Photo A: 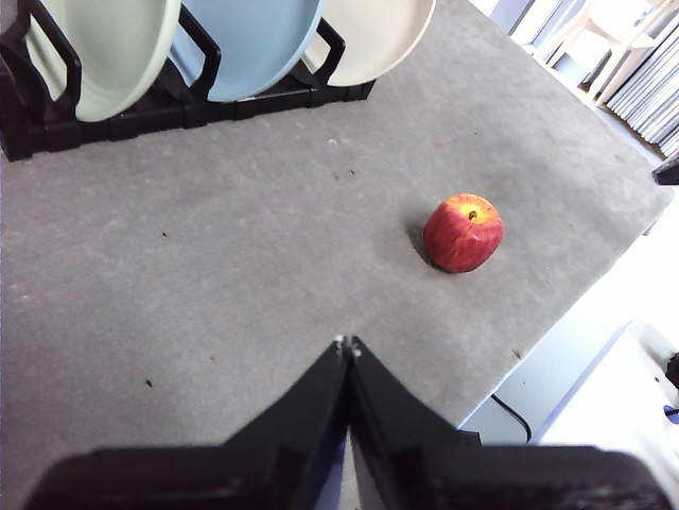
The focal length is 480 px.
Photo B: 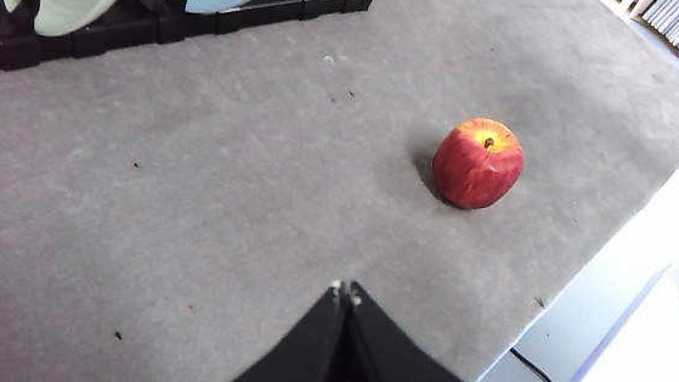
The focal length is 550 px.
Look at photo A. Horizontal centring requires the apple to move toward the left.
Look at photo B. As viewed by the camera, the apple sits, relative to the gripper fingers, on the right.
